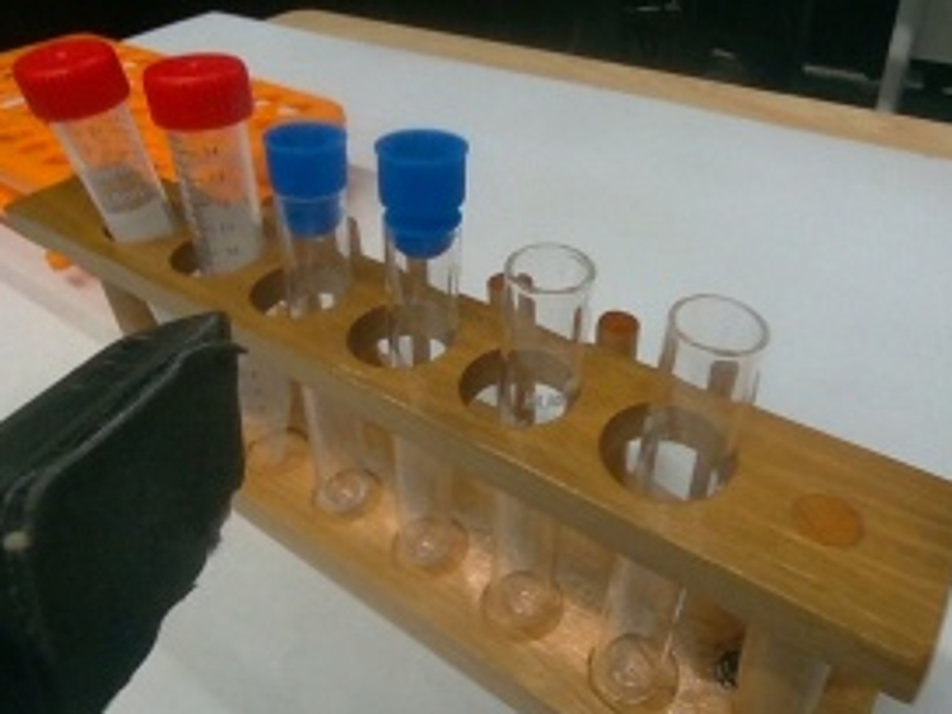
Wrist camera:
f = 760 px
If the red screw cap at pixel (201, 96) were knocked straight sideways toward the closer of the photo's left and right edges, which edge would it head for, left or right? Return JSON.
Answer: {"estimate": "left"}
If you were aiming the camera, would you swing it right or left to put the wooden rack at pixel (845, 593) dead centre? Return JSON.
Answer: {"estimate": "right"}
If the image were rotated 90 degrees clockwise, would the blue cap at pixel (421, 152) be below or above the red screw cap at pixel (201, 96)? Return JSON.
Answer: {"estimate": "below"}
